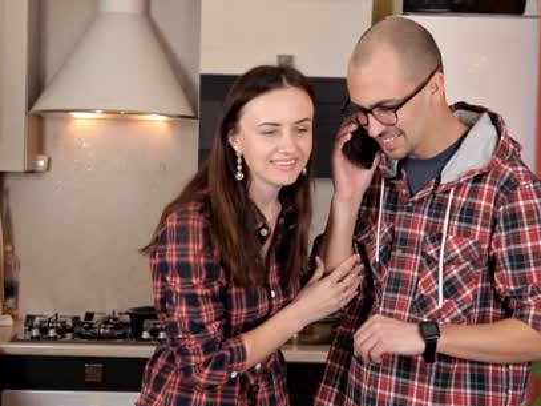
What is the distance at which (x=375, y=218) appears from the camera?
188cm

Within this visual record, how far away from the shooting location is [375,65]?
1.71 meters

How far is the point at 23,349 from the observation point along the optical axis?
3.36 meters

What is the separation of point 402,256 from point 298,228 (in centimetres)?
24

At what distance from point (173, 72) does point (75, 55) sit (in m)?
0.38

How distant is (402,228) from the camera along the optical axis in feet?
5.87

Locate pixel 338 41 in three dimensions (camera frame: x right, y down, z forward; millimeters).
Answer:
(250, -593, 3563)

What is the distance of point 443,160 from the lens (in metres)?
1.78

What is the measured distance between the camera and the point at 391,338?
1.60 metres

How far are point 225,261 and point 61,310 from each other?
239 centimetres

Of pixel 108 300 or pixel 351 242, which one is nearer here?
pixel 351 242

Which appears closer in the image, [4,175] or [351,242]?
[351,242]

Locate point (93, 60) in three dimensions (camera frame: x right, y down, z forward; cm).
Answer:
(-66, -53, 358)

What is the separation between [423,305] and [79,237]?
2.51 m

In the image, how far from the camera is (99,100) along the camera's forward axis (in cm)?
355

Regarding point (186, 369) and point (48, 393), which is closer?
point (186, 369)

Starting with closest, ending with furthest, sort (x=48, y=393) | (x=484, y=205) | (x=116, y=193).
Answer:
(x=484, y=205) < (x=48, y=393) < (x=116, y=193)

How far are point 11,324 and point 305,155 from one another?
234cm

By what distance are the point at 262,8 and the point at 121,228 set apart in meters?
1.11

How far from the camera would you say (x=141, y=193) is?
401 centimetres

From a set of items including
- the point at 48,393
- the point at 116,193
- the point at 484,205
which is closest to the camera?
the point at 484,205

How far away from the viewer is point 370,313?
1862 millimetres

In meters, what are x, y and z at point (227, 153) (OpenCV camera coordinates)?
(-0.08, -0.09, 1.84)
